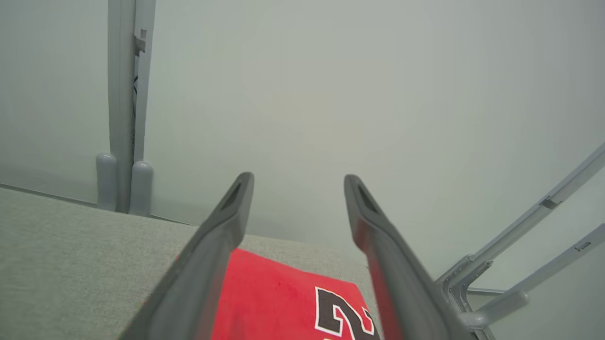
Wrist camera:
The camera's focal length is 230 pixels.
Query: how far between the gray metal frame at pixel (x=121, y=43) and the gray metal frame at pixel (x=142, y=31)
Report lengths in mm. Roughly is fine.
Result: 43mm
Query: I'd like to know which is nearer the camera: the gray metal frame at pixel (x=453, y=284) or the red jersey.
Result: The red jersey
